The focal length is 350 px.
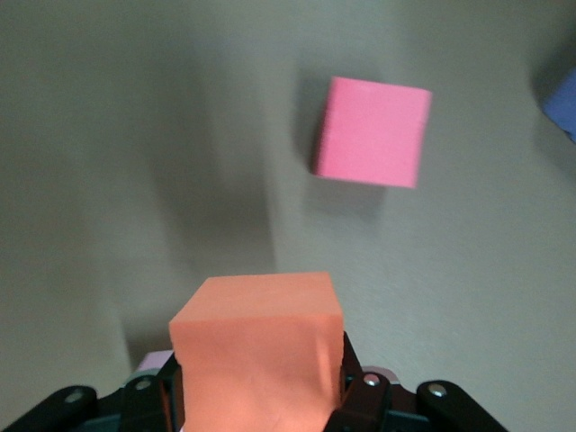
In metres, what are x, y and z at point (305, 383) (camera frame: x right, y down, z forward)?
(0.005, 0.059, 0.123)

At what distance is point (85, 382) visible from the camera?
28.5 centimetres

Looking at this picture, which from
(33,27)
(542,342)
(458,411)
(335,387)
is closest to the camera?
(458,411)

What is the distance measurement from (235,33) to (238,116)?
0.06 m

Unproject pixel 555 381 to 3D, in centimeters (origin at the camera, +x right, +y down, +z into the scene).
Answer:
(22.8, 14.1, 29.7)

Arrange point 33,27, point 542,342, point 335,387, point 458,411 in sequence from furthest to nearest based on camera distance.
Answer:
point 542,342 → point 33,27 → point 335,387 → point 458,411

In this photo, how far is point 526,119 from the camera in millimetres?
274

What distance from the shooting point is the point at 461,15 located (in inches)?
10.42

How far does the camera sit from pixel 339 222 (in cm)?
27.8

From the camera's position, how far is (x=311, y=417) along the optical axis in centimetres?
12.5

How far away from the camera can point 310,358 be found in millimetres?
122

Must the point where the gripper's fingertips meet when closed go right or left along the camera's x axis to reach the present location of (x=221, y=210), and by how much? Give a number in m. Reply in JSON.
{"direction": "left", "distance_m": 0.043}

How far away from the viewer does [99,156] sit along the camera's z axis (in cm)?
26.8

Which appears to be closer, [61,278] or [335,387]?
[335,387]

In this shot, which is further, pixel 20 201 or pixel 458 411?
pixel 20 201

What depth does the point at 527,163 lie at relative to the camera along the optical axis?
0.910ft

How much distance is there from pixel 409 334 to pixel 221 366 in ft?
0.69

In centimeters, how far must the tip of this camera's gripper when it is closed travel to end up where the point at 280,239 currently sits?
12.2

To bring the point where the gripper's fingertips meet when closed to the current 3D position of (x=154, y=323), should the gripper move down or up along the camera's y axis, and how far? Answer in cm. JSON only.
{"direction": "down", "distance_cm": 2.7}

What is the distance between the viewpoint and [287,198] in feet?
0.90

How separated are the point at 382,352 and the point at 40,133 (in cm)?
32.4

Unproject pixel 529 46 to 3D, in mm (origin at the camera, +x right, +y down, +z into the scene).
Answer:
(186, -133, 268)

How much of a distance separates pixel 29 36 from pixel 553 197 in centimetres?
42.7

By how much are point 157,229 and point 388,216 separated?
0.602 ft

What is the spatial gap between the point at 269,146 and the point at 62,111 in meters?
0.16

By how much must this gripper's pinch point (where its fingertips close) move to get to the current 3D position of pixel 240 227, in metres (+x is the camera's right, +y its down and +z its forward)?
(-0.028, -0.052, 0.113)

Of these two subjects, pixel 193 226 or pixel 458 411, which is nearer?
pixel 458 411
